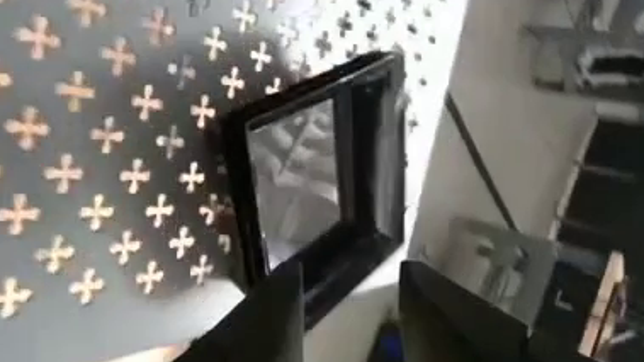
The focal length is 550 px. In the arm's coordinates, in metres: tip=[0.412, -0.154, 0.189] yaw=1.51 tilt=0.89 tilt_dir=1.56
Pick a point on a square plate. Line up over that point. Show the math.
Square plate: pixel (322, 172)
Spot straight below the gripper: (197, 234)
Error right in the picture ≈ 0.054 m
Error up in the picture ≈ 0.004 m
Picture right, in the arm's axes = (cos(yaw), sin(yaw)) = (cos(1.51), sin(1.51)) = (0.061, 0.998)
Picture up, in the arm's axes = (-sin(yaw), cos(yaw)) = (-0.998, 0.061)
Move = error right * picture right + error up * picture up = 0.054 * (0.061, 0.998) + 0.004 * (-0.998, 0.061) = (-0.001, 0.054) m
Goal = tip + move = (0.412, -0.154) + (-0.001, 0.054) = (0.411, -0.100) m
Distance to move = sqrt((-0.001)^2 + 0.054^2) = 0.054 m
Lined up to begin with (within 0.02 m)? 0.054 >= 0.02, so no
